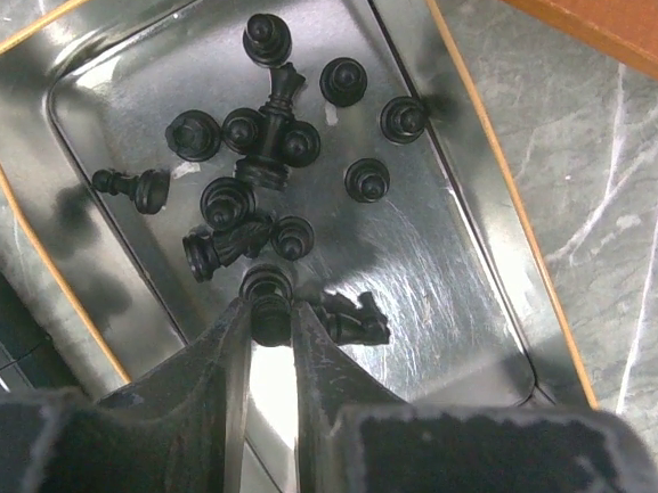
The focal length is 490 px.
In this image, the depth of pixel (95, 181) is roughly 6.4 in.
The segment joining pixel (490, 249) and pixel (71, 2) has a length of 6.1 in.
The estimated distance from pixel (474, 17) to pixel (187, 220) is 4.8 in.
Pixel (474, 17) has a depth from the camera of 6.8 in.
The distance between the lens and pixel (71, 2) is 4.5 in.
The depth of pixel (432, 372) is 7.8 in.
